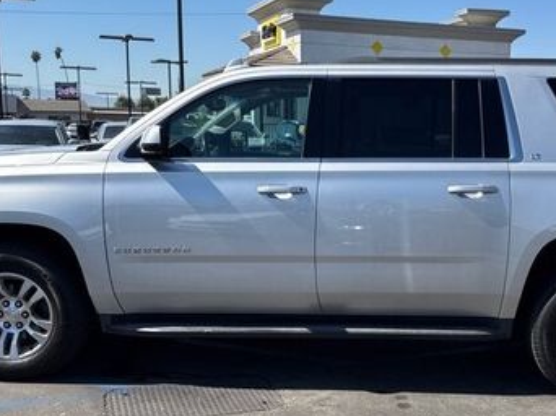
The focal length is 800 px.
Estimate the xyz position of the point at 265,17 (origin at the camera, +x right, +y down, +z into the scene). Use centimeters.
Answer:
(-44, -745, 3180)

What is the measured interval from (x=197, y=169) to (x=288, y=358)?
5.18ft

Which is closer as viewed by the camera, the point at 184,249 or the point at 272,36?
the point at 184,249

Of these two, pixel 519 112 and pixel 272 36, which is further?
pixel 272 36

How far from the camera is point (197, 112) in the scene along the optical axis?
4925 millimetres

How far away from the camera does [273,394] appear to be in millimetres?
4856

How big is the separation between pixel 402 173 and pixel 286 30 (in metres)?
23.7

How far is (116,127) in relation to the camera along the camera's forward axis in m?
19.9

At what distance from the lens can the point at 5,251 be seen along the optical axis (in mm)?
5051

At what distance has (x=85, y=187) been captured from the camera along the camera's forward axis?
488 cm

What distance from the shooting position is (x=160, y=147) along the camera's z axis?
4.80 m

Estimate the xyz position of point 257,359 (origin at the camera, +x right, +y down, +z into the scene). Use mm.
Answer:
(-139, 1053, 5540)

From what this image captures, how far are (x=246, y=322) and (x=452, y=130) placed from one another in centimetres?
170

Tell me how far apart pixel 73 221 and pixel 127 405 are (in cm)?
112

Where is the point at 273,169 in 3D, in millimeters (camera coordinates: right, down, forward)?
(-20, -223, 4725)

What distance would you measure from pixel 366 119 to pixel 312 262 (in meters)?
0.92

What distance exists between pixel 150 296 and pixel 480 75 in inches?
94.6

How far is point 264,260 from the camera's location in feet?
15.5

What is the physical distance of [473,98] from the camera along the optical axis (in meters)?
4.73

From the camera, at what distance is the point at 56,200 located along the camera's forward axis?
4.89 m

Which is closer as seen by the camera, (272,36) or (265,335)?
(265,335)
